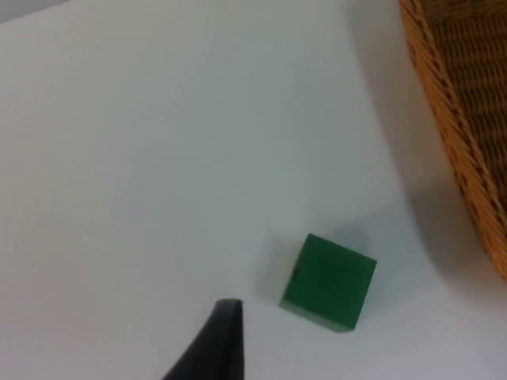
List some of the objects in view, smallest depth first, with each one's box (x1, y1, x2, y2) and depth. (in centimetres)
- green cube: [280, 234, 377, 332]; 31.8 cm
- brown wicker basket: [400, 0, 507, 279]; 43.1 cm

